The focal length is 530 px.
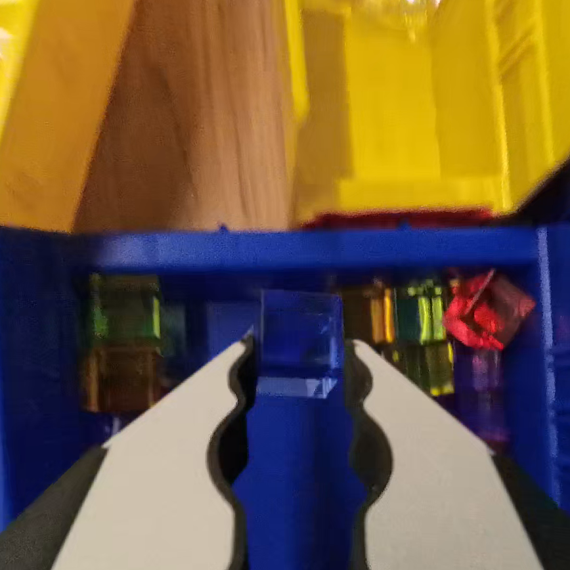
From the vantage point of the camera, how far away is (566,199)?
0.228 meters

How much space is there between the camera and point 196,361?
9.78 inches

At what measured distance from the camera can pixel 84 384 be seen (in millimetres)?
196

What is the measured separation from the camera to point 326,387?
14.7 cm

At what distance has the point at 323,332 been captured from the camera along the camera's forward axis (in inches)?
5.63

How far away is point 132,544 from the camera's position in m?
0.070

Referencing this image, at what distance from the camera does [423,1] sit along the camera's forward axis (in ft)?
0.928

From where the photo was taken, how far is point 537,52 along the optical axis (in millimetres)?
215

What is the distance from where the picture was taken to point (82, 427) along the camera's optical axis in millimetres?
190

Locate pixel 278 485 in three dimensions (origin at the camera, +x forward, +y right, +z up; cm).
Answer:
(23.8, -0.3, -9.9)
